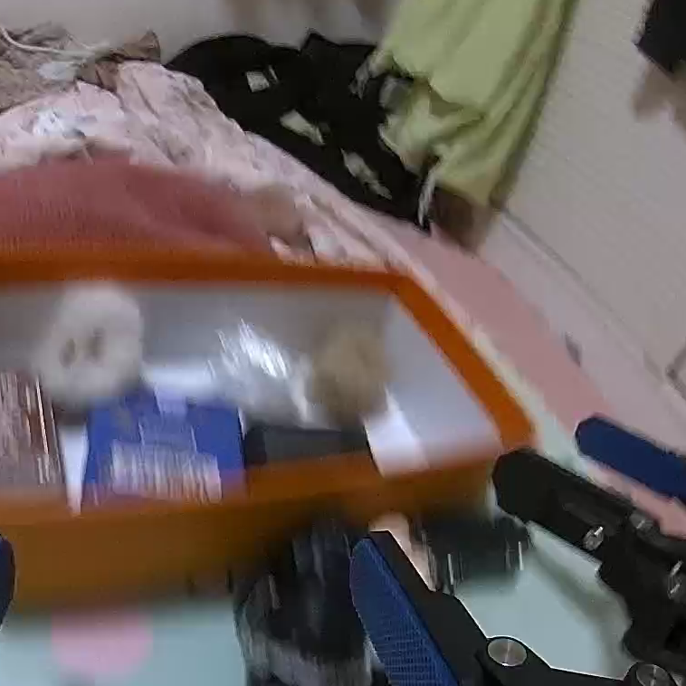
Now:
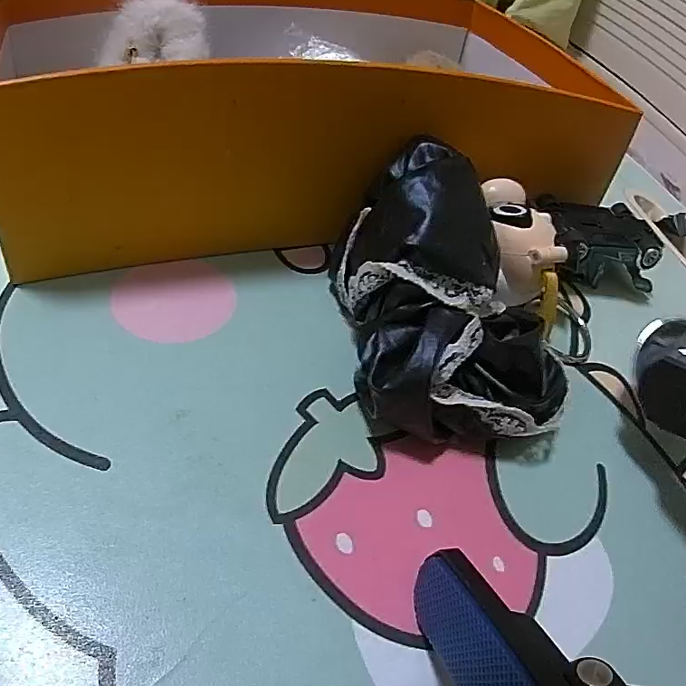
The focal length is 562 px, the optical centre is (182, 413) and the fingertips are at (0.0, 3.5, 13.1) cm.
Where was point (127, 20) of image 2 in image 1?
[70, 319]
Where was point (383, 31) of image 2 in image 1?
[309, 309]
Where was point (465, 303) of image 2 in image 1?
out of view
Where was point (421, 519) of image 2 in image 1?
out of view
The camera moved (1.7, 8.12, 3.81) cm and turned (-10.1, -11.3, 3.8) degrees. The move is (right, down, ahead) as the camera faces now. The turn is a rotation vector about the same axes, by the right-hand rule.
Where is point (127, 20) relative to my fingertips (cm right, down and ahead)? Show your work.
Match in image 1: (70, 319)
Lens distortion: too large to triangulate
Estimated depth ≈ 20.3 cm
Right of the camera ≈ -2.4 cm
Down from the camera ≈ -17.4 cm
From the fingertips = (right, down, depth) - fingertips = (-2.4, -17.4, 20.3) - (0.0, 3.5, 13.1) = (-2.4, -20.9, 7.2) cm
If I closed now, would that point be between the fingertips? no
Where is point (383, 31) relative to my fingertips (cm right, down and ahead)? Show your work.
Match in image 1: (309, 309)
Lens distortion: too large to triangulate
Estimated depth ≈ 22.3 cm
Right of the camera ≈ 10.2 cm
Down from the camera ≈ -19.4 cm
From the fingertips = (right, down, depth) - fingertips = (10.2, -19.4, 22.3) - (0.0, 3.5, 13.1) = (10.2, -22.9, 9.2) cm
If I closed now, would that point be between the fingertips? no
